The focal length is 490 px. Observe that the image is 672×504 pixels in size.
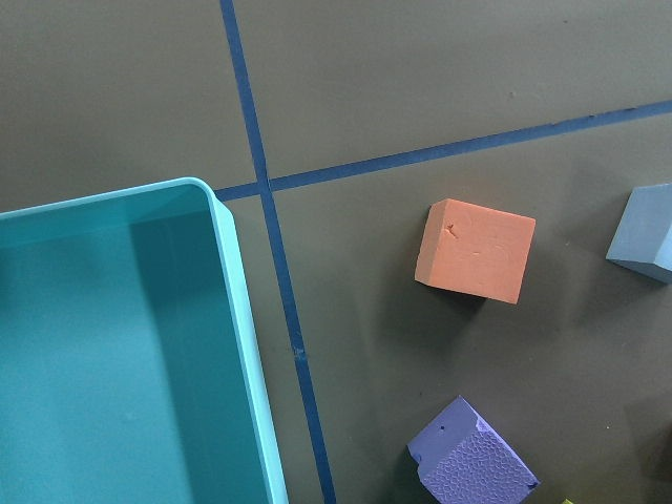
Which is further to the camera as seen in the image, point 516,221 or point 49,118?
point 49,118

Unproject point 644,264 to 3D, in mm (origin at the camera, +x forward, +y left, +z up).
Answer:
(352, -222, -7)

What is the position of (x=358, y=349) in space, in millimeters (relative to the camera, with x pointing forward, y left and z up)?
(389, -18, -75)

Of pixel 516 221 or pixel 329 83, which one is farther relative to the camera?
pixel 329 83

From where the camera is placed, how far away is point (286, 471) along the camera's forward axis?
1.280ft

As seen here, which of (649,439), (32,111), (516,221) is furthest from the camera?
(649,439)

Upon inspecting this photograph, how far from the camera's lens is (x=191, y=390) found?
38.3 cm

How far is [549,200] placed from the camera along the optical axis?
39.0 cm

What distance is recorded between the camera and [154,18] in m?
0.38

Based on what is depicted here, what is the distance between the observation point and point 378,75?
15.05 inches

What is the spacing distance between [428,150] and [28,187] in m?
0.31

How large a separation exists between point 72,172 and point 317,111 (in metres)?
0.20

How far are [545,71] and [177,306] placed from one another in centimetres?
34.3

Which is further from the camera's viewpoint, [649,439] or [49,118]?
[649,439]

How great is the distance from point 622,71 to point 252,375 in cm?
36.7

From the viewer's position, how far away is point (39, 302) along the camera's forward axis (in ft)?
1.24

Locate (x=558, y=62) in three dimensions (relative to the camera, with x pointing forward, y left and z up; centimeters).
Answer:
(38.6, -17.5, 15.3)

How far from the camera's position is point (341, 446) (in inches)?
15.41

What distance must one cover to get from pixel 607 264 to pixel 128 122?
0.39m

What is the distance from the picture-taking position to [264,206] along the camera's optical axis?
1.256 feet

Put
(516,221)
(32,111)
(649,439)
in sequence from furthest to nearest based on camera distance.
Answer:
(649,439) → (32,111) → (516,221)

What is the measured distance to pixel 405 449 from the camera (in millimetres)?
393

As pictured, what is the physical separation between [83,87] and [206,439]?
28.9 cm
